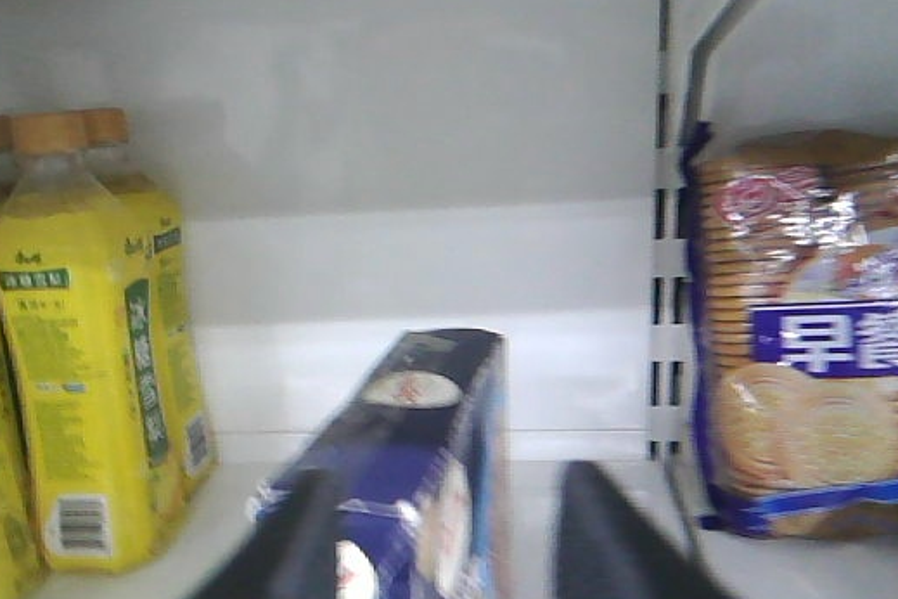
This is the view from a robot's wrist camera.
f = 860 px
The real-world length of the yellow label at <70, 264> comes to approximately 17.1 cm.
